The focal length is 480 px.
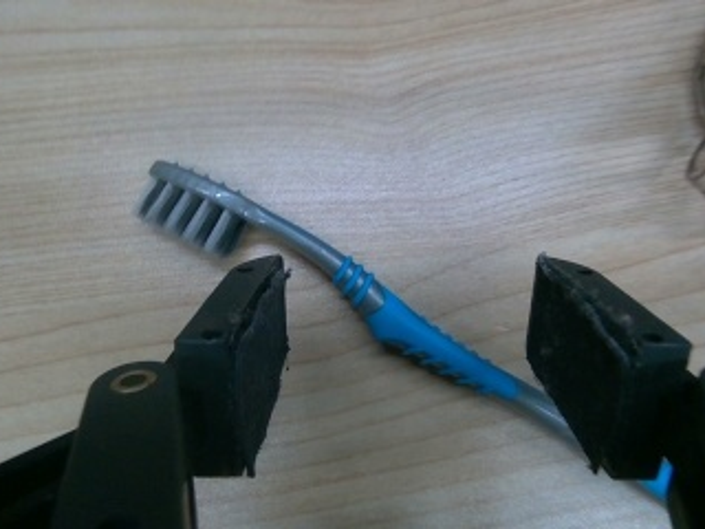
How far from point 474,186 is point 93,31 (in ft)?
0.398

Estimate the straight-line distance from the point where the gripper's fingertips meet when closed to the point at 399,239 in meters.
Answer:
0.021

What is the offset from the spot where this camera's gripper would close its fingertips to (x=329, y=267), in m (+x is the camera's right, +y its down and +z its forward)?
(-0.018, -0.007, 0.010)

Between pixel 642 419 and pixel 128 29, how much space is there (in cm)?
16.2

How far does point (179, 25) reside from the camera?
0.470 ft

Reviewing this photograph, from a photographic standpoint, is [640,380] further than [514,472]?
No

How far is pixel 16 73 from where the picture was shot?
0.463ft

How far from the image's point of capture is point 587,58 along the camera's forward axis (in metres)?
0.139

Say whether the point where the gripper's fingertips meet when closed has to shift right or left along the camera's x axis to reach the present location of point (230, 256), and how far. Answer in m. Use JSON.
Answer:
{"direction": "left", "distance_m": 0.045}

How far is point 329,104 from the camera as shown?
13.7 cm

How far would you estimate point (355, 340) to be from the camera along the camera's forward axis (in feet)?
0.406

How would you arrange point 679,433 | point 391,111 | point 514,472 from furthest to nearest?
point 391,111
point 514,472
point 679,433

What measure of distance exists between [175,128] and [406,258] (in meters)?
0.075

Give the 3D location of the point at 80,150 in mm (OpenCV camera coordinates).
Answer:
(-77, -32, 136)

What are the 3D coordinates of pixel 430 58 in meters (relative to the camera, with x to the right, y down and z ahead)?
(0.023, -0.061, 0.140)

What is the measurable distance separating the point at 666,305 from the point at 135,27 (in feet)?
0.558

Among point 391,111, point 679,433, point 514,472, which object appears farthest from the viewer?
point 391,111

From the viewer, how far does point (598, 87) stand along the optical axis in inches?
5.40

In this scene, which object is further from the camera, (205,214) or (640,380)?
(205,214)

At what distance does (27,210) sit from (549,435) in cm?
15.1

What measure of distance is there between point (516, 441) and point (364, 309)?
50 millimetres

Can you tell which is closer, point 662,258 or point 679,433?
point 679,433

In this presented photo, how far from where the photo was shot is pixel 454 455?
11.7cm

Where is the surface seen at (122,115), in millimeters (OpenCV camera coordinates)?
(-66, -43, 138)

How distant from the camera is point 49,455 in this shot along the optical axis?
6.5cm

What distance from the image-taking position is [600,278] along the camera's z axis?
0.085 meters

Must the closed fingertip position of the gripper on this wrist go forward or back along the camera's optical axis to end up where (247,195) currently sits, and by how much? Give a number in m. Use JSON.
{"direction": "forward", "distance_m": 0.019}
